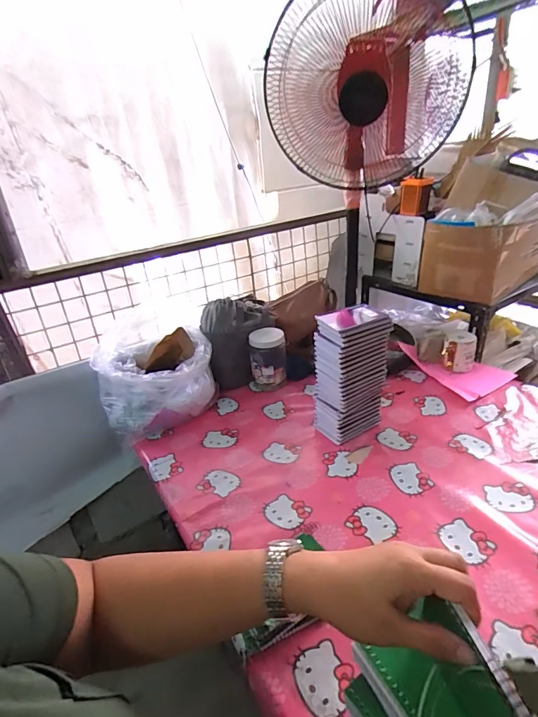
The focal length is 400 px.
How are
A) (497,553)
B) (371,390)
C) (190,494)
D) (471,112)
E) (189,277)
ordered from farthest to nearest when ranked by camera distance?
(471,112)
(189,277)
(371,390)
(190,494)
(497,553)

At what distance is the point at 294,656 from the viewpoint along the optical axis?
0.54 meters

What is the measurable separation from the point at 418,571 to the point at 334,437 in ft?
2.01

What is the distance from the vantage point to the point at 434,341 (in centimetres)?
115.5

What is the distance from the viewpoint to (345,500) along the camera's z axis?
77.2 centimetres

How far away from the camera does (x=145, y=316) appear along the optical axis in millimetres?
1115

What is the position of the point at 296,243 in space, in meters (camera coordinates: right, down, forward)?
(0.093, -0.383, 1.344)

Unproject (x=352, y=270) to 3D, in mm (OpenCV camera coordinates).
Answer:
(291, -308, 1409)

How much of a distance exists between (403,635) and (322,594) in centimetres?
6.0

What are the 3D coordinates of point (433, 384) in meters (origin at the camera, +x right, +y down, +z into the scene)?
(0.446, 0.070, 1.097)

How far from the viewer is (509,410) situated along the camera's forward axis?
37.89 inches

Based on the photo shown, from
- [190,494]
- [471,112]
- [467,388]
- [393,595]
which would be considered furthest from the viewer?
[471,112]

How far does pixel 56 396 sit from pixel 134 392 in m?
0.23

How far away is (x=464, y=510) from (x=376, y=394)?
29.6cm

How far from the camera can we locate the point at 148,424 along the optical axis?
3.210 ft

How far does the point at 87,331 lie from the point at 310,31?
2.727 ft

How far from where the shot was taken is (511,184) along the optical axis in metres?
1.08

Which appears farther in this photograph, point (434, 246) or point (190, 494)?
point (434, 246)

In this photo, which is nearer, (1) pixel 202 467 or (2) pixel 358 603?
(2) pixel 358 603

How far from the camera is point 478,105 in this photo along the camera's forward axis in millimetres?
2094

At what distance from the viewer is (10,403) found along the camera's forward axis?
98.6cm

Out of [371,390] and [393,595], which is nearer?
[393,595]

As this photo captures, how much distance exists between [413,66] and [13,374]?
2.40 m
